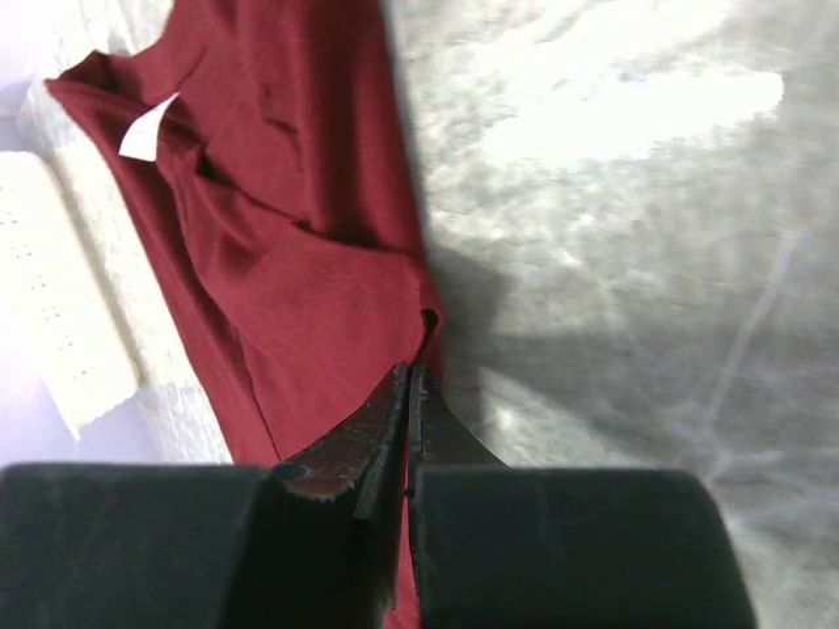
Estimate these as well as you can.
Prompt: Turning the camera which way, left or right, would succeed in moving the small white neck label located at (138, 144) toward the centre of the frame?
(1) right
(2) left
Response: 2

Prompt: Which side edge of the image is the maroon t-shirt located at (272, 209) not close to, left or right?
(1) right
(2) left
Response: 1

